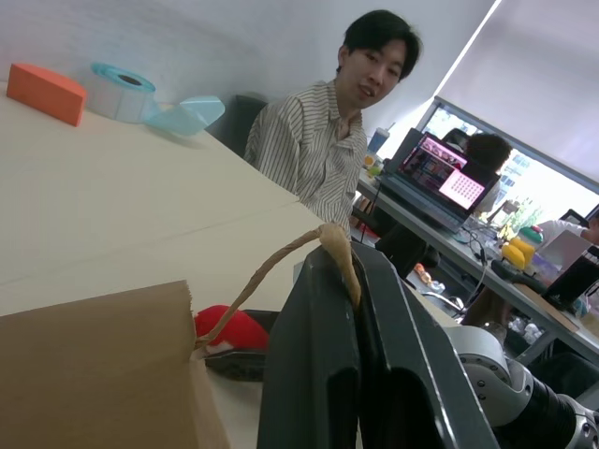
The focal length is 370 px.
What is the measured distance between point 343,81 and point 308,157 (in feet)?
0.72

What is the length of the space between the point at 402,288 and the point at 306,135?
3.138ft

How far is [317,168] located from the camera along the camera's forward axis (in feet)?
3.44

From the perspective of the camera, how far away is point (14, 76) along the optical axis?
0.55 meters

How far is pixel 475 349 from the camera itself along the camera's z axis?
27.1cm

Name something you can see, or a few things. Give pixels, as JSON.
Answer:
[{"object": "red toy", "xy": [233, 327]}]

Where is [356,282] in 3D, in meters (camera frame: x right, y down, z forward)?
(0.011, 0.010, 0.069)

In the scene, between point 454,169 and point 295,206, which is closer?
point 295,206

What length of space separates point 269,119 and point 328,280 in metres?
0.99

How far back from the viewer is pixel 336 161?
1.06m

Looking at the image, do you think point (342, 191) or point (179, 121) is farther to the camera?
point (342, 191)

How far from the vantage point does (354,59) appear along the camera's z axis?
946 mm

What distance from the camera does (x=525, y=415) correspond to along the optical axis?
274 mm

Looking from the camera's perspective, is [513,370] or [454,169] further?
[454,169]

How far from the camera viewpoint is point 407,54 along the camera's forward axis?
0.94m

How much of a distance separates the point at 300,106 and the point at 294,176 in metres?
0.19

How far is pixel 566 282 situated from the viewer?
46.09 inches

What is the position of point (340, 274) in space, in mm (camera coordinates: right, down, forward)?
(8, 9, 72)
